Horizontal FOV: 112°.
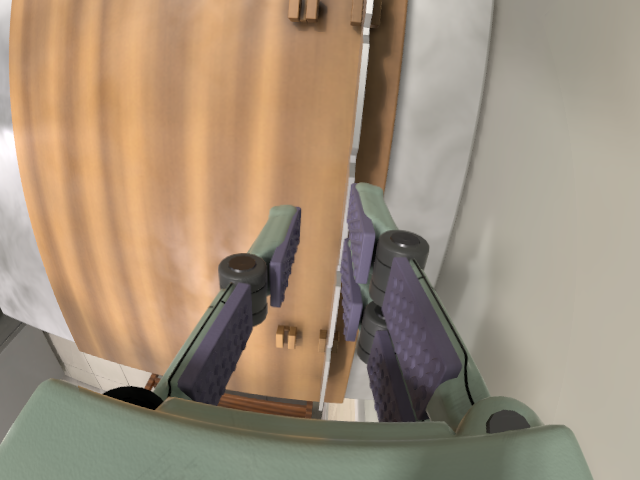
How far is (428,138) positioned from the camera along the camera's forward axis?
20.0 centimetres

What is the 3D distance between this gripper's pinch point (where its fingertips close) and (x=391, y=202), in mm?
107

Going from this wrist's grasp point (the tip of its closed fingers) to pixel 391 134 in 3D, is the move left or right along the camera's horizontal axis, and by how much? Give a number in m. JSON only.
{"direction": "right", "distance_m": 0.043}

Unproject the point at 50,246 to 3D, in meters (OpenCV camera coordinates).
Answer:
(-0.267, 0.006, 0.248)

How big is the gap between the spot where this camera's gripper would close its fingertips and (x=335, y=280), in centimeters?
8.8

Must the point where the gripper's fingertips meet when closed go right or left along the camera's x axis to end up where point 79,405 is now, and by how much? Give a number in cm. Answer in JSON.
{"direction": "left", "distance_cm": 3.3}

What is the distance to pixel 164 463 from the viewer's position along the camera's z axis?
28 mm

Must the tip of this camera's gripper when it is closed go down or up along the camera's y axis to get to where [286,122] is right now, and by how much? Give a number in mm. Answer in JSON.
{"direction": "up", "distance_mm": 75}

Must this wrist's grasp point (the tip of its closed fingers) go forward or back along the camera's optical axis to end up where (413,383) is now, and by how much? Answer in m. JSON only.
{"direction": "back", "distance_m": 0.069}

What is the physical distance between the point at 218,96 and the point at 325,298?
6.47 inches

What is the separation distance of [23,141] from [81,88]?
0.093 meters

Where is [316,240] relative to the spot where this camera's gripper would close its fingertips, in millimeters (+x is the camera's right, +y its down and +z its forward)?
(-3, -2, 97)

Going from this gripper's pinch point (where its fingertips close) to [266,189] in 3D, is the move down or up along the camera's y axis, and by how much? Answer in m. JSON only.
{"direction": "up", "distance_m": 0.036}

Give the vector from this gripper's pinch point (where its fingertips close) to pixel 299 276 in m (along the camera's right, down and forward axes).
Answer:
(-0.016, 0.025, 0.111)

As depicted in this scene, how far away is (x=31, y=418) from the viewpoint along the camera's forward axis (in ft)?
0.089

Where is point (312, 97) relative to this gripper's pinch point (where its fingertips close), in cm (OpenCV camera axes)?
(-0.5, -8.8, 5.3)

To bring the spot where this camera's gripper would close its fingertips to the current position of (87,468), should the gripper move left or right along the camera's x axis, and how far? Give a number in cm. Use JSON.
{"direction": "left", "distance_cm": 2.8}

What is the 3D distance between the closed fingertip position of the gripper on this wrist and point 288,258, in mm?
18

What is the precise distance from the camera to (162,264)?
0.805 feet

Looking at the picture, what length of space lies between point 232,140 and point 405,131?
111mm
